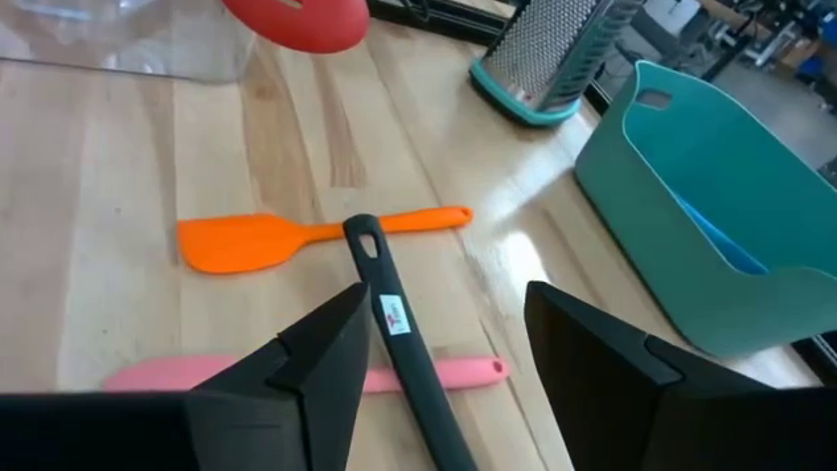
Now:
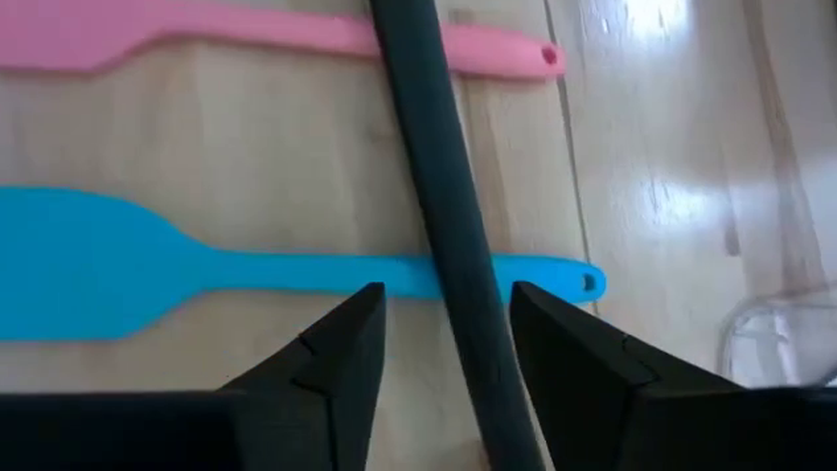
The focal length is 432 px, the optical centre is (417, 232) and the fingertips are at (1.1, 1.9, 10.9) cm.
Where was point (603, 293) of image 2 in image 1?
out of view
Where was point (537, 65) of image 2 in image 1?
[491, 374]
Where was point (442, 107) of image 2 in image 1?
[443, 411]
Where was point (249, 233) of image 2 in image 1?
out of view
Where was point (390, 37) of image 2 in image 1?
[408, 377]
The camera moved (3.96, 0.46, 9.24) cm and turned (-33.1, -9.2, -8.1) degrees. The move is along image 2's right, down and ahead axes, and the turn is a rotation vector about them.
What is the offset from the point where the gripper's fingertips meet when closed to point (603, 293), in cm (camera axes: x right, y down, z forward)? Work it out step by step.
In image 1: out of view, so can't triangulate
Estimated depth ≈ 16.2 cm
Right of the camera = (x - centre x) · depth / focal length = (603 - 417) · 16.2 / 432 = 7.0 cm
Down from the camera = (y - centre y) · depth / focal length = (293 - 232) · 16.2 / 432 = 2.3 cm
Offset = (right, down, depth) - fingertips = (7.0, 2.3, 16.2) - (1.1, 1.9, 10.9) = (5.9, 0.4, 5.3) cm
Is that point where the fingertips would close? no
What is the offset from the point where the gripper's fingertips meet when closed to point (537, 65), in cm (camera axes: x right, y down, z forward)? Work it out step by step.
In image 1: (491, 374)
Lens distortion: small
Without the rotation = (491, 374) rotated by (33.1, 9.2, 8.1) degrees = (561, 132)
Shift in y = 132 - 65 = 67 px
Pixels from centre = 132 - 232 = -100 px
Depth = (focal length · move down - pixels from centre · move ahead) / shift = (432 · 0.46 - (-100) · 9.24) / 67 = (198.72 - (-924)) / 67 = 1122.72 / 67 = 16.8 cm
Right of the camera = (x - centre x) · depth / focal length = (537 - 417) · 16.8 / 432 = 4.7 cm
Down from the camera = (y - centre y) · depth / focal length = (65 - 232) · 16.8 / 432 = -6.5 cm
Offset = (right, down, depth) - fingertips = (4.7, -6.5, 16.8) - (1.1, 1.9, 10.9) = (3.6, -8.4, 5.9) cm
Is that point where the fingertips would close? no
